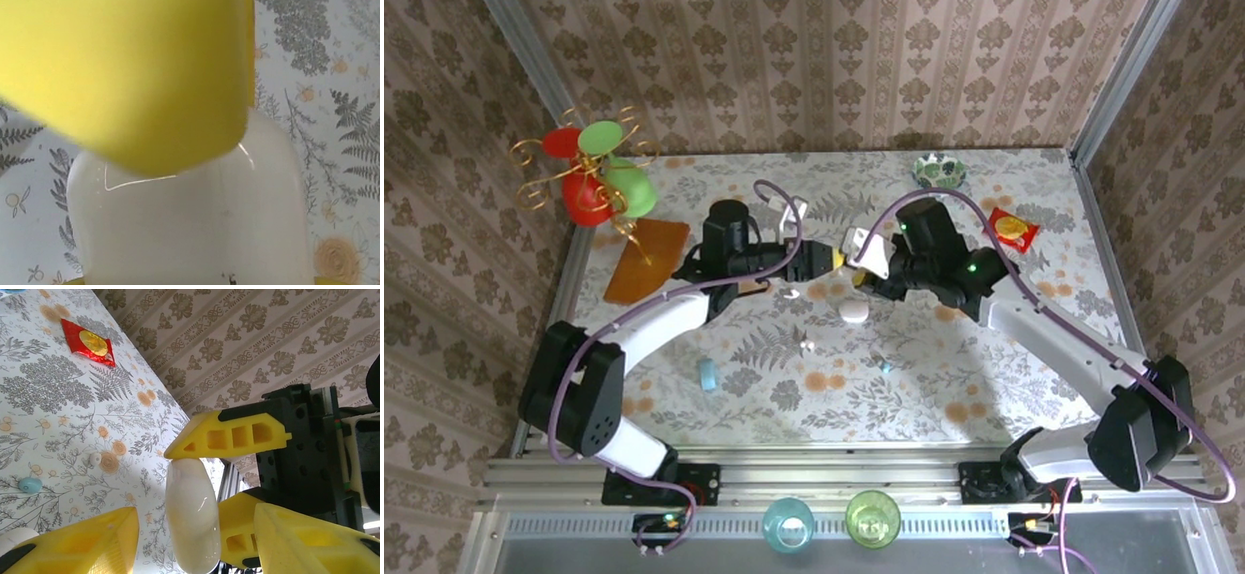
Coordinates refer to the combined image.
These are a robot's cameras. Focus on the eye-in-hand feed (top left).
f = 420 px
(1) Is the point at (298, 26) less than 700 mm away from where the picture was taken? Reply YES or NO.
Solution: YES
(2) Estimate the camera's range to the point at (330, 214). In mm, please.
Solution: Approx. 357 mm
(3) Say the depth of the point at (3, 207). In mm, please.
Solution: Approx. 275 mm
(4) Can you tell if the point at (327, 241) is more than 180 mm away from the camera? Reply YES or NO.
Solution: YES
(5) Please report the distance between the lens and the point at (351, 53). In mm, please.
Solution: Approx. 430 mm
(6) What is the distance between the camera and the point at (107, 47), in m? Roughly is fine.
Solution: Approx. 0.05 m
